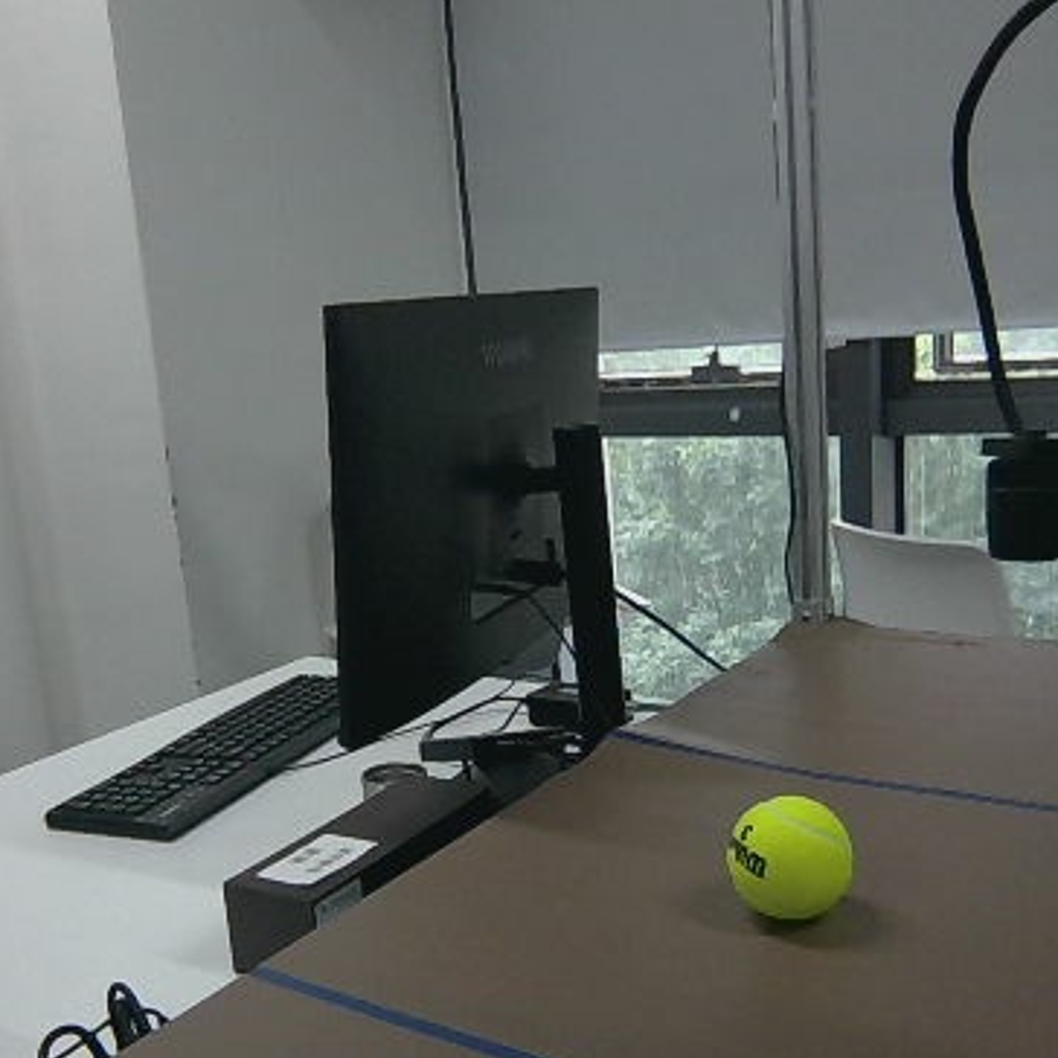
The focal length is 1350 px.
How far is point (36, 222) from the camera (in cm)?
231.1
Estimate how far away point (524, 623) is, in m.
1.225
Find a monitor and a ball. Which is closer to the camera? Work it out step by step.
Monitor: pixel (466, 472), depth ≈ 110.1 cm
Ball: pixel (789, 844), depth ≈ 72.6 cm
Compare the depths: 72.6 < 110.1
Closer: ball
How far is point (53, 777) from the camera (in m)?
1.367
